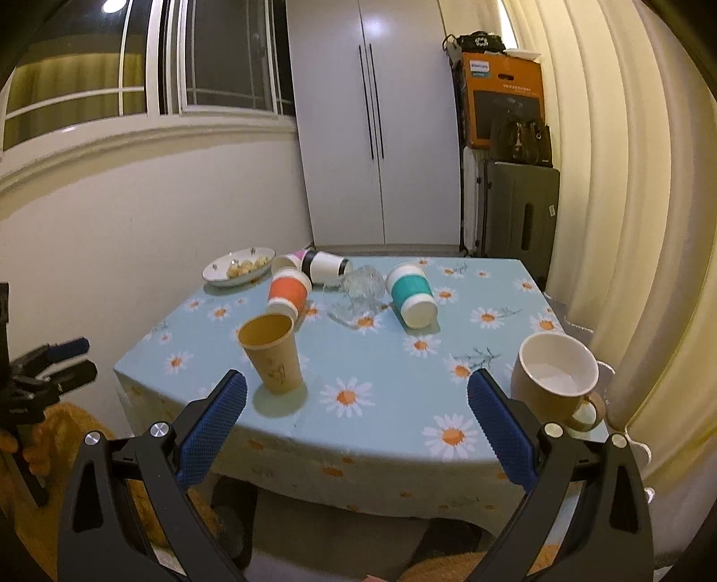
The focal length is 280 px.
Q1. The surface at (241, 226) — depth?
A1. The depth is 1.193 meters.

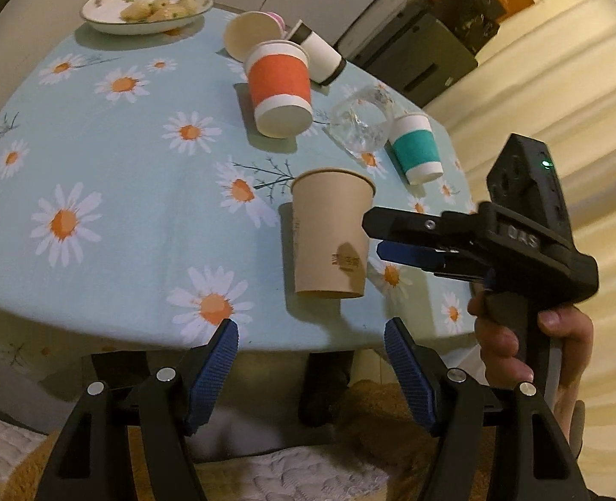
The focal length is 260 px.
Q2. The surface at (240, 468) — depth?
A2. The depth is 0.311 meters.

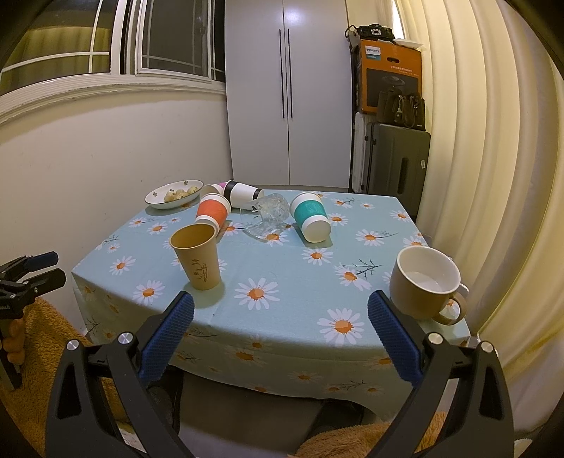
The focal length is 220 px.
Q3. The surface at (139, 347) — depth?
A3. The depth is 0.060 meters.

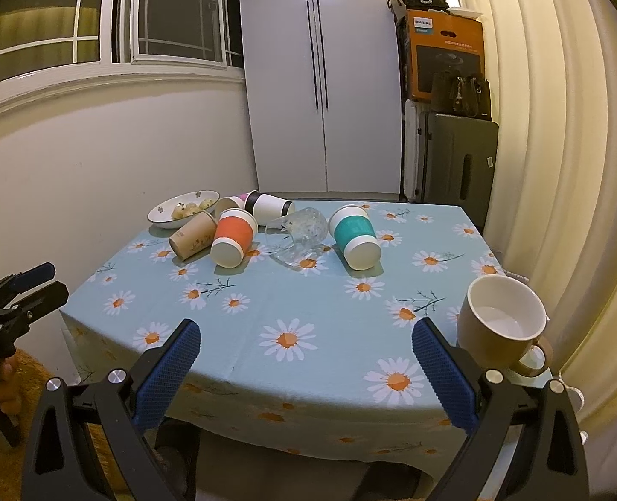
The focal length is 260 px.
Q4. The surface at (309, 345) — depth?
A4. The depth is 0.283 meters.

